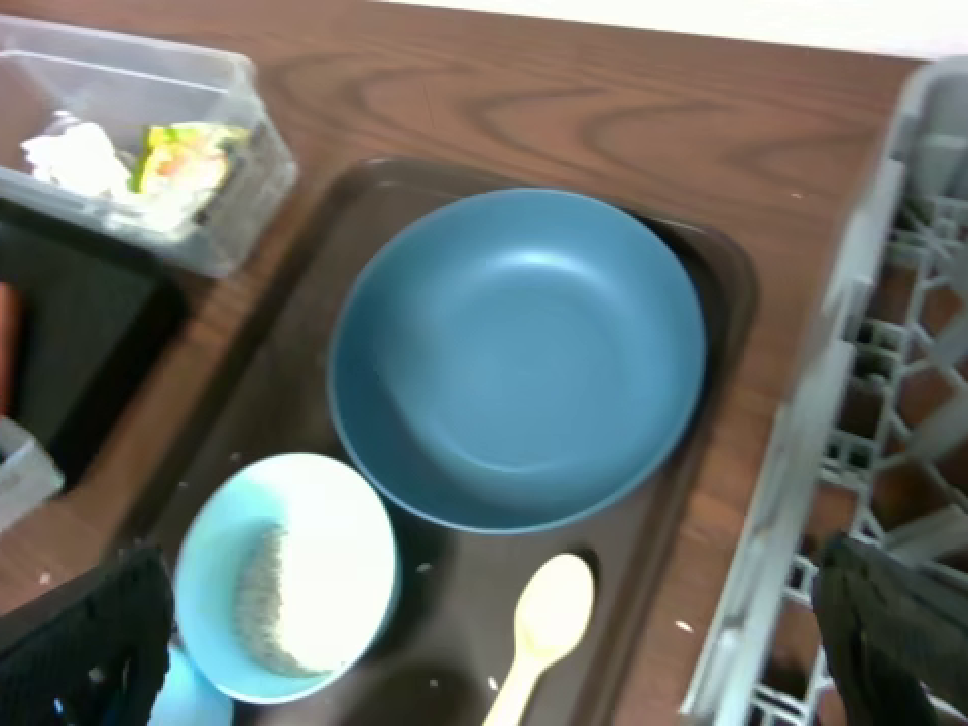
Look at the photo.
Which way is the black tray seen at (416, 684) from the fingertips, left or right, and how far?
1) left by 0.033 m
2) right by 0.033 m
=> 1
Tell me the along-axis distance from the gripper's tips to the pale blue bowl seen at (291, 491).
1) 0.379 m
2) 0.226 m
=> 2
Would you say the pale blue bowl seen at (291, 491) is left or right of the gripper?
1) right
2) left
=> 2
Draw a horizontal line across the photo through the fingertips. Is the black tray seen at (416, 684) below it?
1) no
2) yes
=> 2
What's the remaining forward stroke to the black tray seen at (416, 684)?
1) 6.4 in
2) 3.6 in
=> 1
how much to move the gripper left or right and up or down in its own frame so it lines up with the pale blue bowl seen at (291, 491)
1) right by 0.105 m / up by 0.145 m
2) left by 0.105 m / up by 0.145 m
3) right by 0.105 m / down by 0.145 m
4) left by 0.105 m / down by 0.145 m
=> 4
